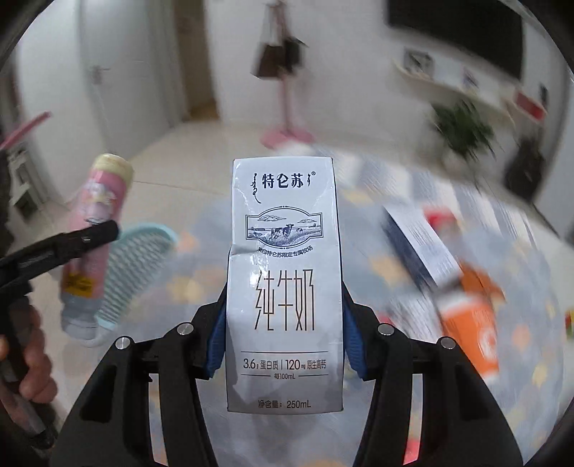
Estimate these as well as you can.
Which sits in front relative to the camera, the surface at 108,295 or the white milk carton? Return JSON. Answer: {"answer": "white milk carton"}
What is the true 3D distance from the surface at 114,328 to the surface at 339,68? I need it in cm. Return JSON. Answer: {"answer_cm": 168.0}
